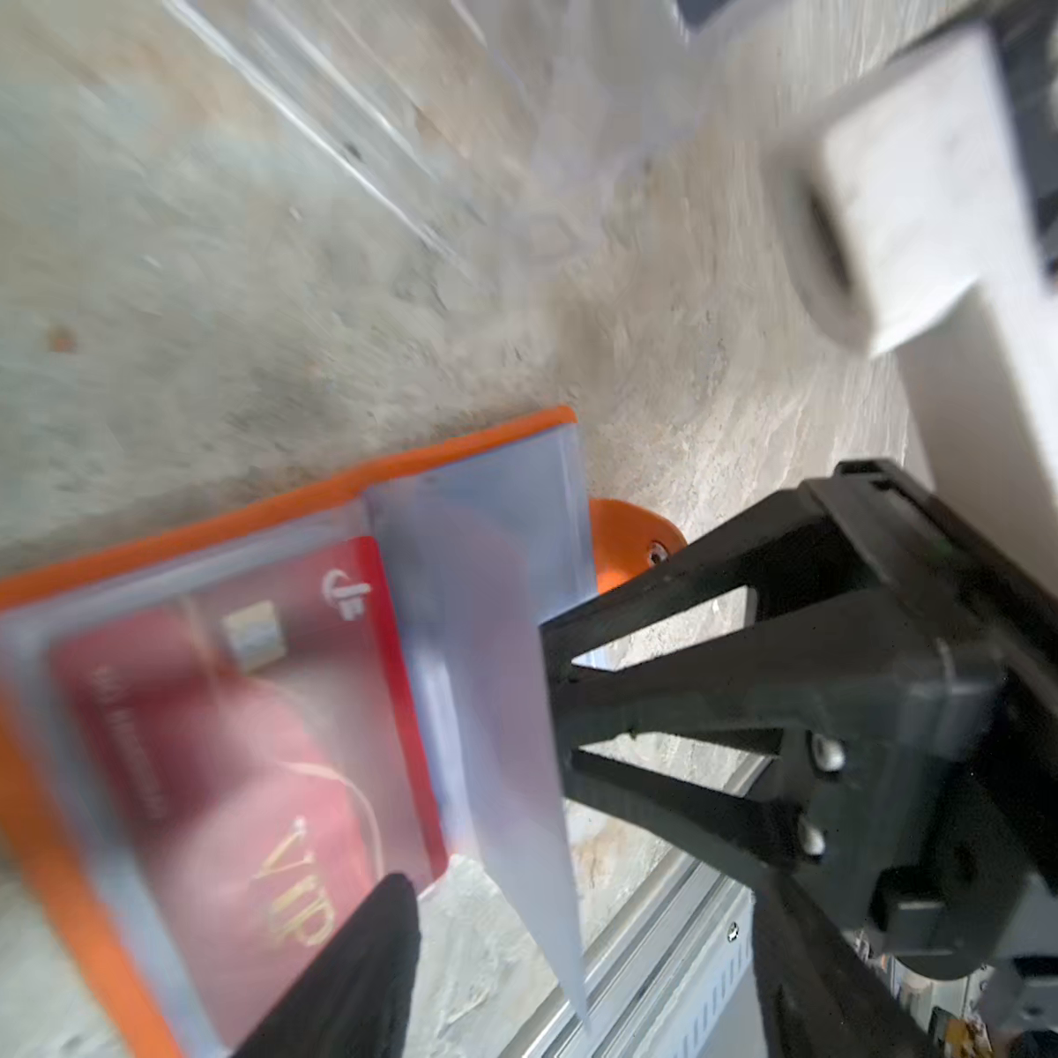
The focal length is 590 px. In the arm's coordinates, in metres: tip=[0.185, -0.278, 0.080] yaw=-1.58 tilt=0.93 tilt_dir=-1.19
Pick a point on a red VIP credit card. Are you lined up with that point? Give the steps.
Red VIP credit card: at (254, 733)
Going straight down, the gripper lands at: (340, 768)
Error right in the picture ≈ -0.017 m
Error up in the picture ≈ 0.014 m
Picture right, in the arm's axes = (cos(yaw), sin(yaw)) = (cos(-1.58), sin(-1.58)) = (-0.009, -1.000)
Picture up, in the arm's axes = (-sin(yaw), cos(yaw)) = (1.000, -0.009)
Move = error right × picture right + error up × picture up = -0.017 × (-0.009, -1.000) + 0.014 × (1.000, -0.009) = (0.014, 0.017) m
New position = tip + move = (0.185, -0.278) + (0.014, 0.017) = (0.199, -0.261) m
Length of the move = √(0.014² + 0.017²) = 0.022 m
Lined up (within 0.02 m)? 0.022 ≥ 0.02, so no
